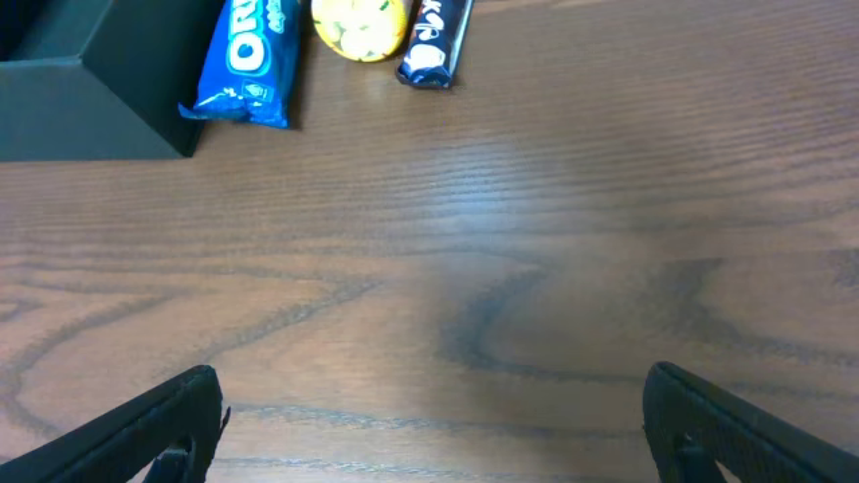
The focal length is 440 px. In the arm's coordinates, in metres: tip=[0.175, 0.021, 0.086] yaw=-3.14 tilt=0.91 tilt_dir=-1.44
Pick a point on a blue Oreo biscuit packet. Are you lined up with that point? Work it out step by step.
Blue Oreo biscuit packet: at (251, 58)
Where the gripper would land if lowered straight down: (462, 428)
Gap right in the picture ≈ -0.113 m
Gap up in the picture ≈ 0.195 m
Picture right, in the arm's axes = (cos(yaw), sin(yaw)) = (cos(-3.14), sin(-3.14)) = (-1.000, -0.002)
Picture up, in the arm's axes = (-sin(yaw), cos(yaw)) = (0.002, -1.000)
Move = gap right · picture right + gap up · picture up = -0.113 · (-1.000, -0.002) + 0.195 · (0.002, -1.000) = (0.113, -0.195) m
Goal = tip + move = (0.175, 0.021) + (0.113, -0.195) = (0.288, -0.174) m
Length of the move = √(0.113² + (-0.195)²) = 0.225 m
Lined up (within 0.02 m)? 0.225 ≥ 0.02, so no
